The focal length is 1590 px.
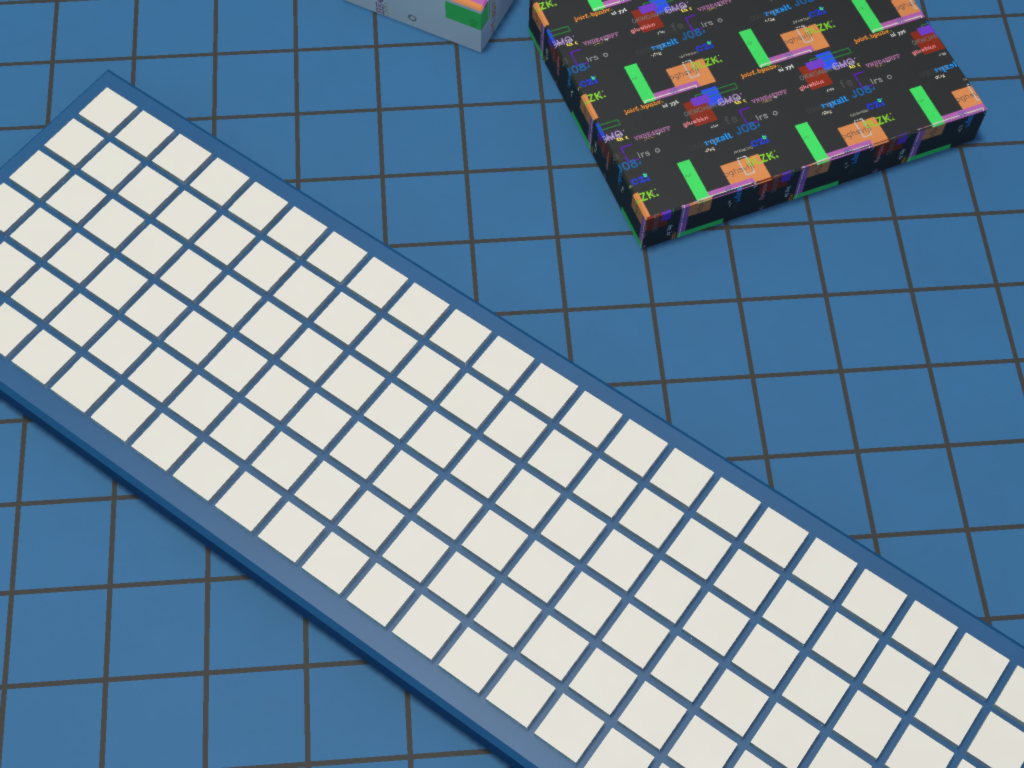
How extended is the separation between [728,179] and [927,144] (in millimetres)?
87

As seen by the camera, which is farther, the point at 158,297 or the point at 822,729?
the point at 158,297

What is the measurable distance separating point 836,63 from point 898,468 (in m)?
0.169

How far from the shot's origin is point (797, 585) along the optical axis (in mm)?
533

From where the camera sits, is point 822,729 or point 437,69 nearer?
point 822,729

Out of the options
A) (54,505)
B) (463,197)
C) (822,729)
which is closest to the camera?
(822,729)

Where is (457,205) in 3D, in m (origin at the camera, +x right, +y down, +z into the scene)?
(-0.021, -0.070, 0.621)

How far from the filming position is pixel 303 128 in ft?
2.093

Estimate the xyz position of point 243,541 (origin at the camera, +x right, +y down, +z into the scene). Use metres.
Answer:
(-0.091, 0.053, 0.537)

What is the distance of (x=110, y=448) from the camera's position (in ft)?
1.814

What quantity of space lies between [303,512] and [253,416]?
0.041 meters

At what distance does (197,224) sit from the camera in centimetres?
59.5

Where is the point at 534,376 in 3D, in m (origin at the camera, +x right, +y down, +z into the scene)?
(0.008, -0.003, 0.566)

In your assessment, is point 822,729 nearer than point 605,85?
Yes

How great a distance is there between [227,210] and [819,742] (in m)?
0.289

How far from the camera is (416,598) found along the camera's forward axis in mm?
528

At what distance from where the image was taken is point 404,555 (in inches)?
20.96

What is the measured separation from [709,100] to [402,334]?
0.157 meters

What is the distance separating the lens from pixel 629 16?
642 millimetres

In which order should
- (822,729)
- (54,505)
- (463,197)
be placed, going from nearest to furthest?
(822,729), (54,505), (463,197)

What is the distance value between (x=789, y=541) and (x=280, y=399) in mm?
183

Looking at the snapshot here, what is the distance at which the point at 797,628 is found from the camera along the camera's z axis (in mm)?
522

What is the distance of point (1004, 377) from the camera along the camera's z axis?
58.9cm
